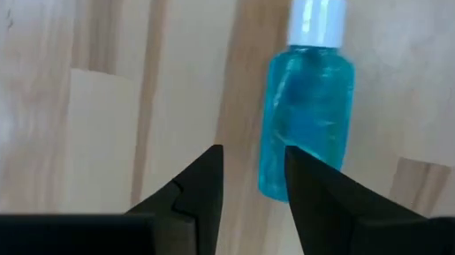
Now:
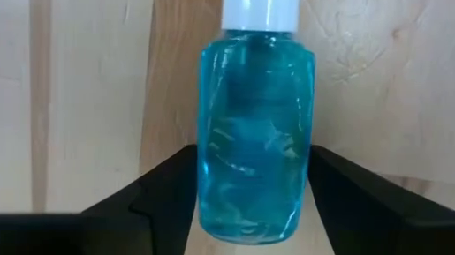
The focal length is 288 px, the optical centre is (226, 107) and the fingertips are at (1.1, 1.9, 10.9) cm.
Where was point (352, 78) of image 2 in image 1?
[383, 80]
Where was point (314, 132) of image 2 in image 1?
[352, 123]
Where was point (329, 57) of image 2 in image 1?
[365, 65]
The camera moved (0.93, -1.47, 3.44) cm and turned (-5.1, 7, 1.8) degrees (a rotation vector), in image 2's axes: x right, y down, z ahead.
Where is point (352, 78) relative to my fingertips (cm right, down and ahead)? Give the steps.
Match in image 1: (383, 80)
Lens distortion: small
With the camera's turn undone = (383, 80) rotated by (5.1, -7, -1.8) degrees = (340, 52)
Shift in y = 52 - 78 = -26 px
Pixels from centre = 52 - 107 = -55 px
Depth = (focal length * move down - pixels from centre * move ahead) / shift = (288 * (-1.47) - (-55) * 3.44) / (-26) = (-423.36 - (-189.2)) / (-26) = -234.16 / (-26) = 9.0 cm
Right of the camera = (x - centre x) * depth / focal length = (352 - 226) * 9.0 / 288 = 3.9 cm
Down from the camera = (y - centre y) * depth / focal length = (78 - 107) * 9.0 / 288 = -0.9 cm
From the fingertips = (right, down, depth) - fingertips = (3.9, -0.9, 9.0) - (1.1, 1.9, 10.9) = (2.8, -2.8, -1.9) cm
Would the fingertips close on that exact spot? no
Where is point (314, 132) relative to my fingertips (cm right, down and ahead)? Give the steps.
Match in image 1: (352, 123)
Lens distortion: small
With the camera's turn undone = (352, 123) rotated by (5.1, -7, -1.8) degrees = (312, 94)
Shift in y = 94 - 132 = -38 px
Pixels from centre = 94 - 107 = -13 px
Depth = (focal length * move down - pixels from centre * move ahead) / shift = (288 * (-1.47) - (-13) * 3.44) / (-38) = (-423.36 - (-44.72)) / (-38) = -378.64 / (-38) = 10.0 cm
Right of the camera = (x - centre x) * depth / focal length = (314 - 226) * 10.0 / 288 = 3.1 cm
Down from the camera = (y - centre y) * depth / focal length = (132 - 107) * 10.0 / 288 = 0.9 cm
From the fingertips = (right, down, depth) - fingertips = (3.1, 0.9, 10.0) - (1.1, 1.9, 10.9) = (2.0, -1.0, -0.9) cm
Would the fingertips close on that exact spot? maybe
